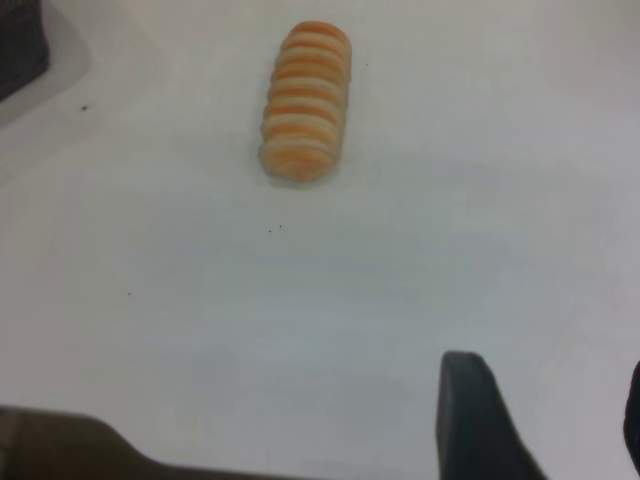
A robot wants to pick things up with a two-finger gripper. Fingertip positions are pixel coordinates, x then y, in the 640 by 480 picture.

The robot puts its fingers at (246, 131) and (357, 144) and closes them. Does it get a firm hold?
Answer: Yes

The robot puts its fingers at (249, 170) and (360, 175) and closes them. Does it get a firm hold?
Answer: No

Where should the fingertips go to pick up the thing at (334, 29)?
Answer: [[255, 101], [358, 114]]

